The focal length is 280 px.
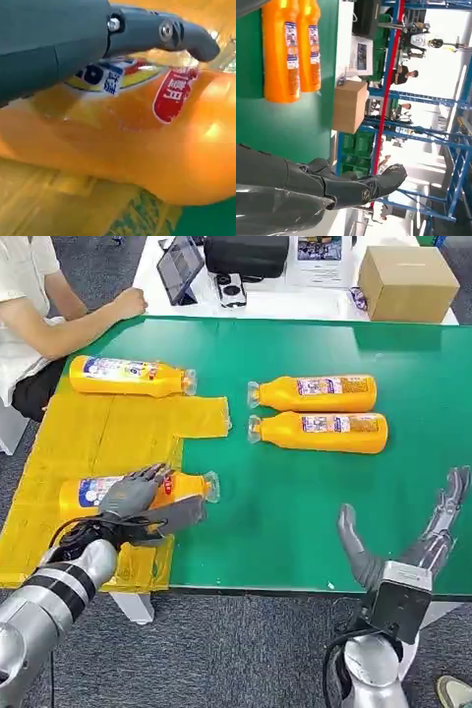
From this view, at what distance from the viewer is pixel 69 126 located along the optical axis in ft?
0.493

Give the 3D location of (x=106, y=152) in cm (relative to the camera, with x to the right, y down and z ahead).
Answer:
(-0.6, 1.8, 14.6)

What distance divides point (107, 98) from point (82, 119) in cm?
1.7

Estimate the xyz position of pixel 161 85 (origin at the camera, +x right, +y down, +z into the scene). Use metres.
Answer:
(0.022, -0.016, 0.138)

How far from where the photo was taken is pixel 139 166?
142 mm

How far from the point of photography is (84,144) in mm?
150

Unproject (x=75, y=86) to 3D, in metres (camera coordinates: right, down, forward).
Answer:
(-0.021, -0.016, 0.147)

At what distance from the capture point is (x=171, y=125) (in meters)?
0.133

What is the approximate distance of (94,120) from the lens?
0.145 meters

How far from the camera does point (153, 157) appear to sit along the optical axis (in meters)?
0.137

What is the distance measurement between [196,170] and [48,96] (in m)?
0.085

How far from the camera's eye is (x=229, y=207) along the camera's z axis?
162 mm

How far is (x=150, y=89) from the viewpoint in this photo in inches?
5.44

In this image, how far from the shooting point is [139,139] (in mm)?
138

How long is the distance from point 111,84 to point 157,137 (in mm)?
35
